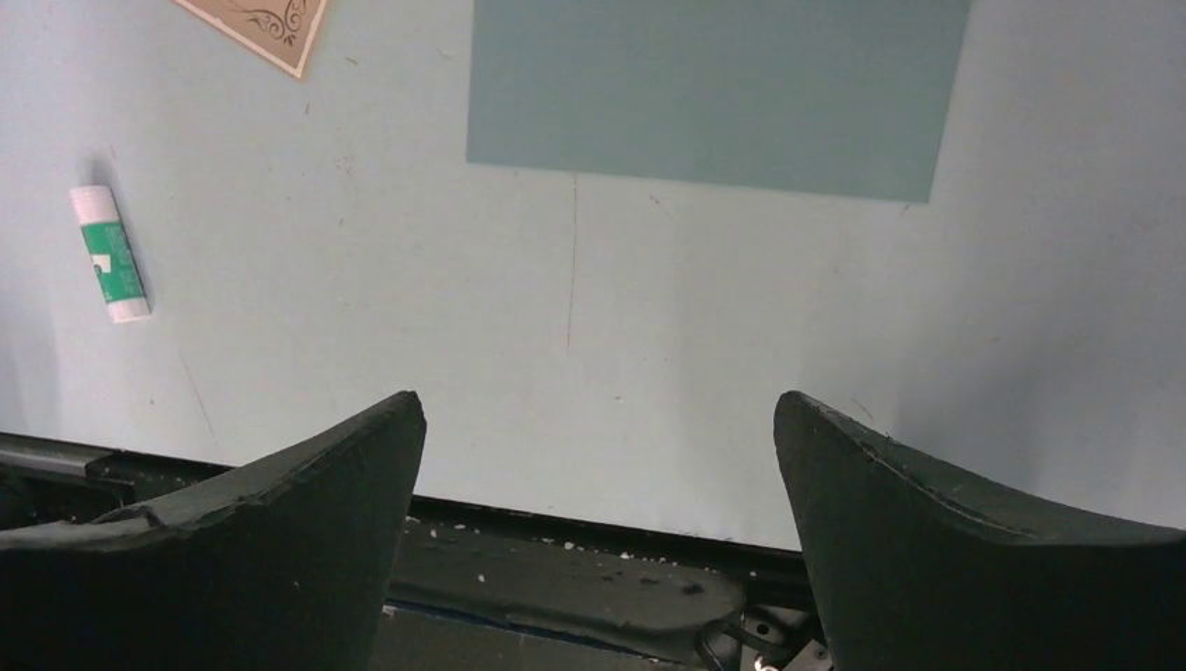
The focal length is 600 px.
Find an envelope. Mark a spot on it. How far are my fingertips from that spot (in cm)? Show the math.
Where the fingertips would meet: pixel (595, 407), depth: about 14.9 cm
Envelope: pixel (719, 91), depth: about 27.0 cm
Ahead = object depth - fingertip depth = 27.0 - 14.9 = 12.1 cm
Right of the fingertips: about 5.5 cm
Down from the fingertips: about -12.8 cm
Distance = sqrt(ahead^2 + right^2 + down^2) = sqrt(12.1^2 + 5.5^2 + (-12.8)^2) = 18.5 cm
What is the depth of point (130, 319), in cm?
36.5
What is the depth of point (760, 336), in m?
0.287
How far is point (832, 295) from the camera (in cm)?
27.5
